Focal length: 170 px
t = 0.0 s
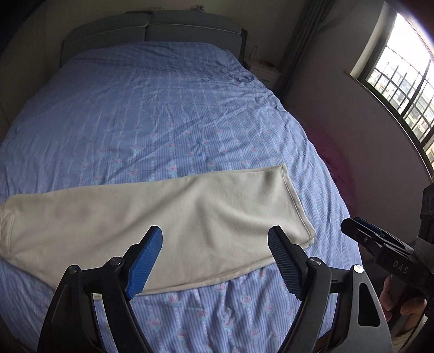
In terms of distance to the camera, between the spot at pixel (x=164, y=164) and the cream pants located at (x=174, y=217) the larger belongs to the spot at pixel (x=164, y=164).
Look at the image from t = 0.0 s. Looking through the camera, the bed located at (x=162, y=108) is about 53 cm away.
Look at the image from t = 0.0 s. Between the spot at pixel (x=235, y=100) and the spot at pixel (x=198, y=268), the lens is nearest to the spot at pixel (x=198, y=268).
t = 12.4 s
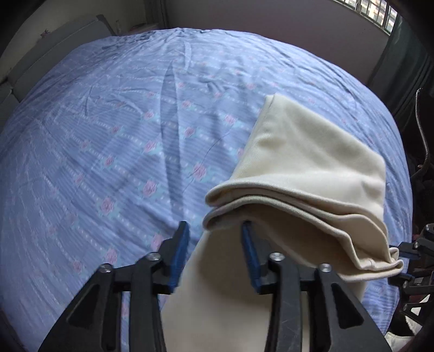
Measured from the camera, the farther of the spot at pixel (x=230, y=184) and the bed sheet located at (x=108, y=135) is the bed sheet located at (x=108, y=135).
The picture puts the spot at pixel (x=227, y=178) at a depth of 20 cm.
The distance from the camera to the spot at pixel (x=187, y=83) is 29 cm.
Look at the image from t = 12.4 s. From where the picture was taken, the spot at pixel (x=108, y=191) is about 19 cm away.
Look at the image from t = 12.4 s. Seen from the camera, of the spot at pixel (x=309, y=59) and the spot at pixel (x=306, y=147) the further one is the spot at pixel (x=309, y=59).
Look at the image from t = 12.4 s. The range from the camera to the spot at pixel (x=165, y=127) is 24 cm.
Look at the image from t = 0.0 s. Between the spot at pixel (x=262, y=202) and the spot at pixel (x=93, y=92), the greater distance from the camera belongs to the spot at pixel (x=93, y=92).
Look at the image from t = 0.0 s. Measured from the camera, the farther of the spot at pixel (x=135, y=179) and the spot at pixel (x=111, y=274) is the spot at pixel (x=135, y=179).
